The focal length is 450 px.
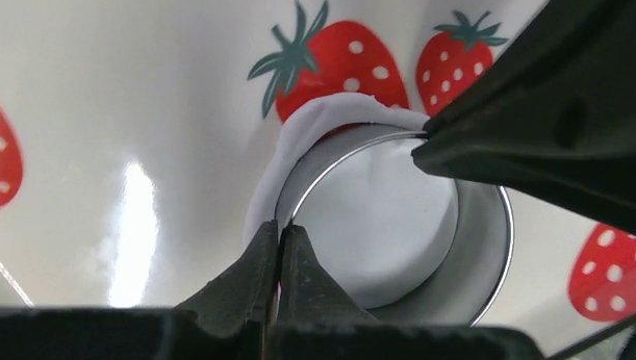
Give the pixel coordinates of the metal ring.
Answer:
(481,264)

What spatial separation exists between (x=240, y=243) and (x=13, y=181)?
0.262 ft

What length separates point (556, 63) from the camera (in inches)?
3.31

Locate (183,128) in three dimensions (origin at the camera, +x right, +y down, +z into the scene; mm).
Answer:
(-46, -18, 154)

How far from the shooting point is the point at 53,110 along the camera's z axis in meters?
0.143

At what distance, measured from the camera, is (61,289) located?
0.521ft

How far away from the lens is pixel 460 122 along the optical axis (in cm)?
12.0

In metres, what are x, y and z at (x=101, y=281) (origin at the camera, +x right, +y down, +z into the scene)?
(-0.079, 0.037, 0.161)

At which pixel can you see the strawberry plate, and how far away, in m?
(125, 44), 0.142 m

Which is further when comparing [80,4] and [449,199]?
[449,199]

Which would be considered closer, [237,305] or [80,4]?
[237,305]

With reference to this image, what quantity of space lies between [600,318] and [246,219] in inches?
7.31

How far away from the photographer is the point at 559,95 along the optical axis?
0.081m

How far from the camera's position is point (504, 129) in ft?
0.322

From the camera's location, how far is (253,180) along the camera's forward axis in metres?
0.164

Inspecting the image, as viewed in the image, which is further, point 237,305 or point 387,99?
point 387,99

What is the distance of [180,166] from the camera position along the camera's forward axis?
0.157 m

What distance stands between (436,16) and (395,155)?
0.053 meters

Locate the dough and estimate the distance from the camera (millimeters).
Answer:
(377,223), 171 millimeters

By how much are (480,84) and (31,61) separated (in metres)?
0.133
